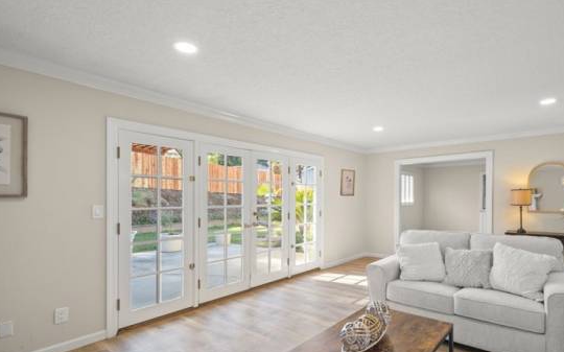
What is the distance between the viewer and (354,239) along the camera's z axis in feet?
19.5

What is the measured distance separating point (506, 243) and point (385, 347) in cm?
186

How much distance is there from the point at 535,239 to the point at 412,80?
6.13 ft

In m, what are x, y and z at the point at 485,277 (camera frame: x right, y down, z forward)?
(1.80, 0.89, 2.36)

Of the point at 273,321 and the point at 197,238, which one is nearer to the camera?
the point at 273,321

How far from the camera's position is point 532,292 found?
202 centimetres

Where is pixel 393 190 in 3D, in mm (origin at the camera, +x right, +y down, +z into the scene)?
(2276, 311, 5806)

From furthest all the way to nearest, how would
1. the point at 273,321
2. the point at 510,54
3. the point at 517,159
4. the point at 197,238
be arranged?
the point at 517,159
the point at 197,238
the point at 273,321
the point at 510,54

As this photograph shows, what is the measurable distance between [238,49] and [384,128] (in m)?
2.84

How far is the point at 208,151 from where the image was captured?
3.81m

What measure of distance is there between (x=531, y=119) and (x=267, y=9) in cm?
380

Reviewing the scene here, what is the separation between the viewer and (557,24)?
1.68 metres

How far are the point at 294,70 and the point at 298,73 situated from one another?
0.07m

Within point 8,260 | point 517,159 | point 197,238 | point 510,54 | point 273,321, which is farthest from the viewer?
point 517,159

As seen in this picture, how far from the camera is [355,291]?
3.83m

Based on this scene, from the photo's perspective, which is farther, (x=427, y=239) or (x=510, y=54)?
(x=427, y=239)

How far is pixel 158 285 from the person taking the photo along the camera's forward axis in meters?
3.29

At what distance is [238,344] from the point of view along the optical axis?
261 cm

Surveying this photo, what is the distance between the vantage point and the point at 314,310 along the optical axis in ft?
10.7

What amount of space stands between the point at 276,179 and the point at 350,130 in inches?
53.8

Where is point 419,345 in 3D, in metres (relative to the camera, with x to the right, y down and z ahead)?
(0.78, 0.96, 1.54)

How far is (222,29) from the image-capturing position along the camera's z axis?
212 centimetres

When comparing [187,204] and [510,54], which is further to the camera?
[187,204]
